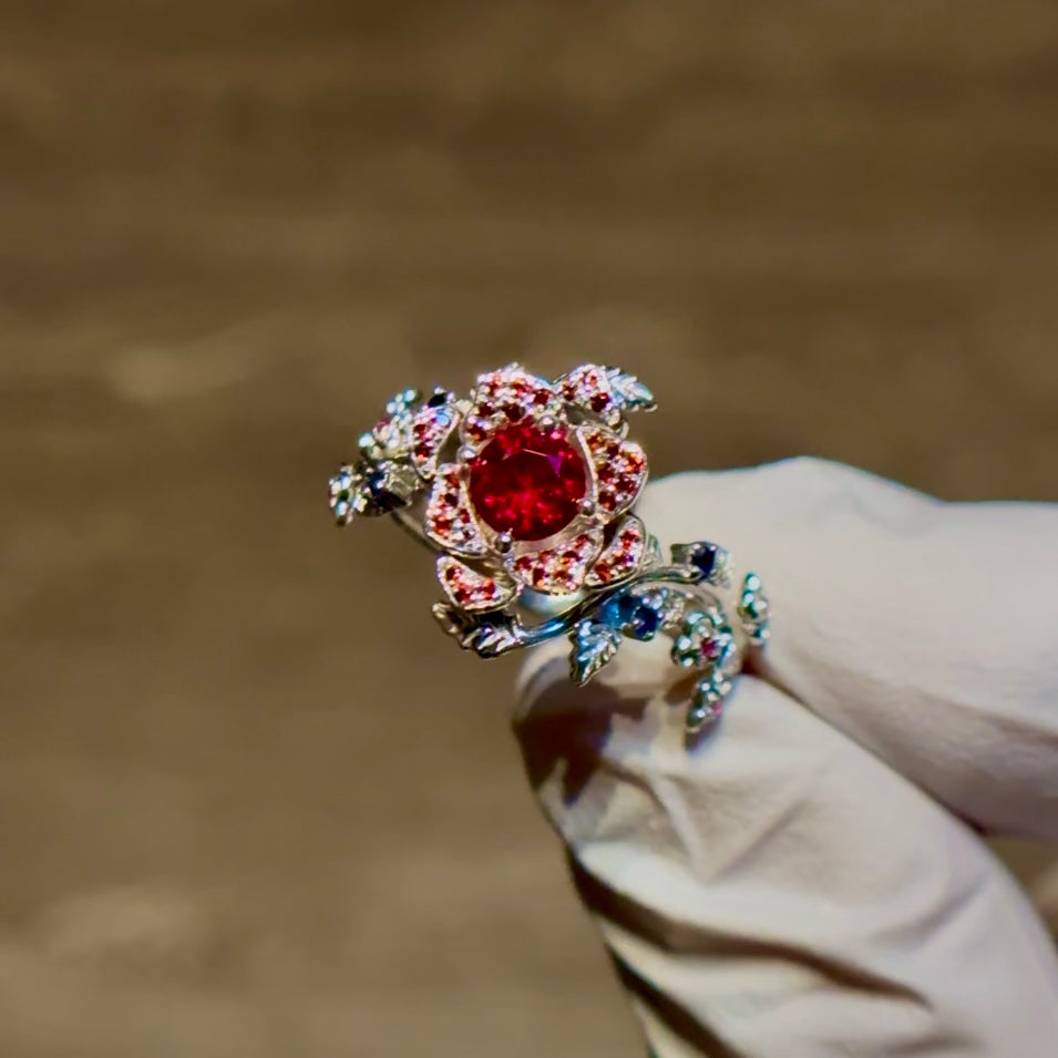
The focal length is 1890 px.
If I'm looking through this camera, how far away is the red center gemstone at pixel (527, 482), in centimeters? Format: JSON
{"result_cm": 10.5}
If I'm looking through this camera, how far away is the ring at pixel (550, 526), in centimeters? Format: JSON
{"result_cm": 10.5}
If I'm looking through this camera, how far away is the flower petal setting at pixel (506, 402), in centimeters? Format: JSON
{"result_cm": 10.5}
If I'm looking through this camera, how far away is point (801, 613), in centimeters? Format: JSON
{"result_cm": 10.5}
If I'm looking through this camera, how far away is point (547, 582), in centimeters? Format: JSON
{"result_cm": 10.4}
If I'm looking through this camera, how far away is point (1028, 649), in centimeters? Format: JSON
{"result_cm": 10.1}
